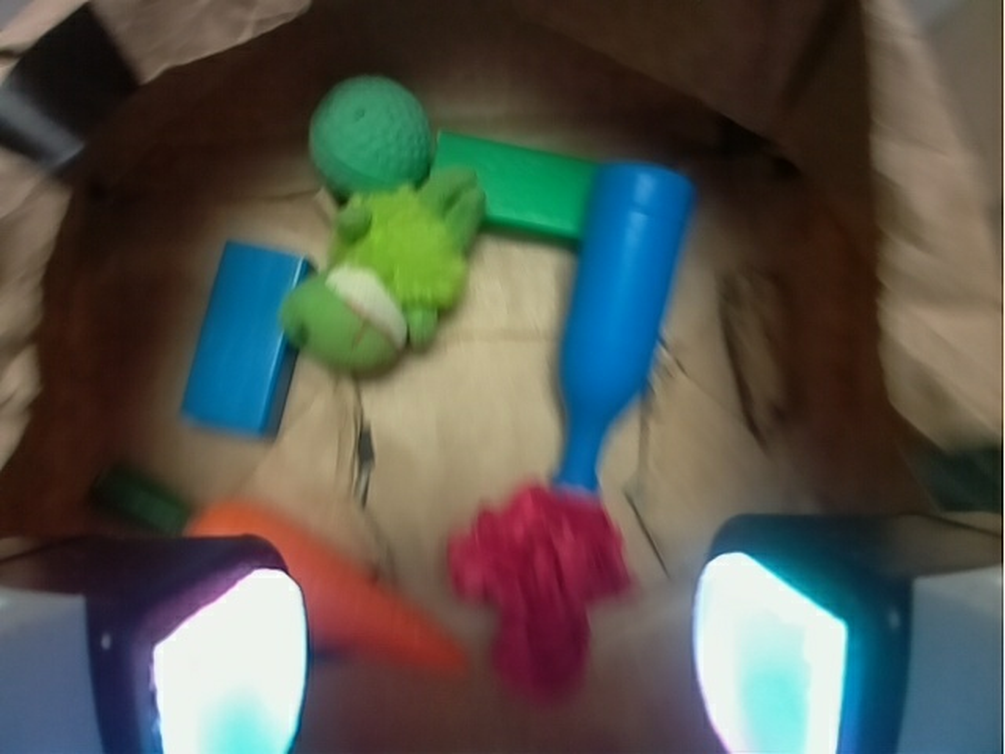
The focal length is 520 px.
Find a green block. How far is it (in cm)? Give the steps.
Location: (518, 181)
Endpoints: (502, 229), (520, 146)
Size in the image = sqrt((520 - 502)^2 + (229 - 146)^2) = 85 px
Actual size ≈ 3.0 cm
Distance from the camera = focal length * actual size / size in the image = 520 * 3.0 / 85 = 18.4 cm
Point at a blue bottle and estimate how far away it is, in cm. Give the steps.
Location: (619, 299)
Endpoints: (570, 486), (650, 166)
Size in the image = sqrt((650 - 570)^2 + (486 - 166)^2) = 330 px
Actual size ≈ 10.7 cm
Distance from the camera = focal length * actual size / size in the image = 520 * 10.7 / 330 = 16.9 cm
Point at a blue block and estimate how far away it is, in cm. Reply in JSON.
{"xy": [245, 336], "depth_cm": 16.8}
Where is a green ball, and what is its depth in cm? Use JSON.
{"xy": [369, 134], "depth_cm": 15.8}
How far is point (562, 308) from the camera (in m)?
0.19
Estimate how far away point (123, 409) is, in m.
0.17
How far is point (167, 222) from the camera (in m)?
0.18
